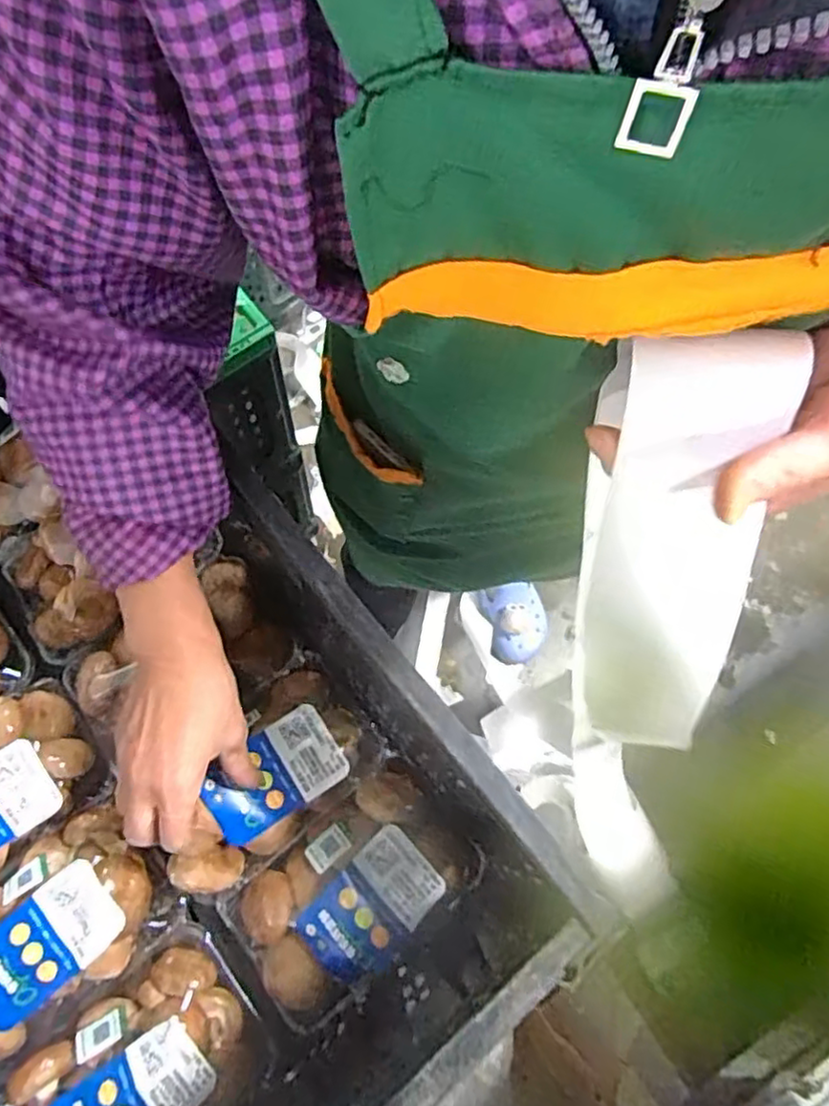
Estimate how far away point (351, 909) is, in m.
0.449
